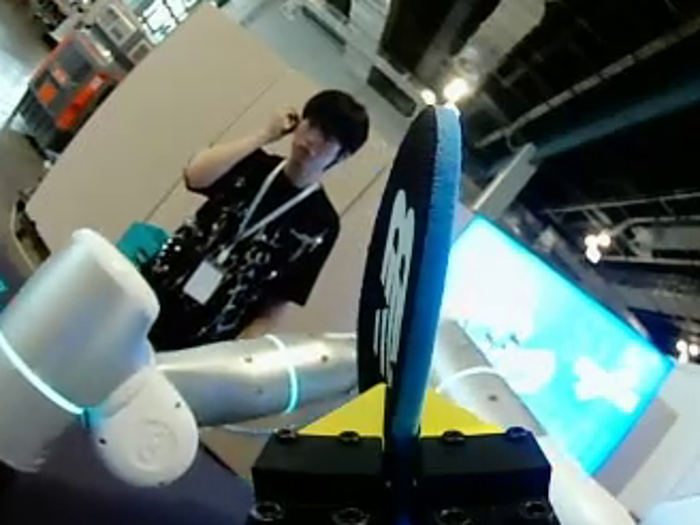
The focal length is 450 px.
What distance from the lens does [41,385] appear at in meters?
0.254

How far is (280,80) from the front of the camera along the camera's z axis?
2244mm

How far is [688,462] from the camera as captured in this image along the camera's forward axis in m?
1.937

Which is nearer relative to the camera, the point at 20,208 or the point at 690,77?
the point at 20,208

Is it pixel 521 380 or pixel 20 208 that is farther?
pixel 20 208

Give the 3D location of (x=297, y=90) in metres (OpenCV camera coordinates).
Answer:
(-0.290, -0.889, 2.237)

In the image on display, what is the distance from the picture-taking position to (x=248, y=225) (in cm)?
152.0

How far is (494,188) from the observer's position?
6.778 m

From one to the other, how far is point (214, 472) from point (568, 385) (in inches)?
49.48

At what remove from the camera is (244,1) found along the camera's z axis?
8.011 meters

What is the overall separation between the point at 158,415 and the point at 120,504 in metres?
0.502

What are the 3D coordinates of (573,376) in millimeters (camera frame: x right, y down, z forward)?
(815, 448, 1505)

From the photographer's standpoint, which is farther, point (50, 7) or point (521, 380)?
point (50, 7)

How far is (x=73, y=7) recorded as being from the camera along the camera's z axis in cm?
534.4

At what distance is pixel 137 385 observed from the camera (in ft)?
0.994

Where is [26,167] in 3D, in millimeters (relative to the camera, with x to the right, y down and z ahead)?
(-2654, -664, 2916)

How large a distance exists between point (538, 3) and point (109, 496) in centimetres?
539.4

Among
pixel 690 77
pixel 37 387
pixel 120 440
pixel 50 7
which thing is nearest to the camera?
pixel 37 387

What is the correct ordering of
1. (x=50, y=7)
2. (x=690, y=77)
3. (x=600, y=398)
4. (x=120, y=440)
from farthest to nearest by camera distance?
(x=50, y=7) → (x=690, y=77) → (x=600, y=398) → (x=120, y=440)

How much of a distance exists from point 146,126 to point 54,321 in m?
2.352

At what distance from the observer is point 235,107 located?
225.1 cm

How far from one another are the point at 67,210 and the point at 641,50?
17.385 ft

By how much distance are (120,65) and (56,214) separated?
6.335 ft
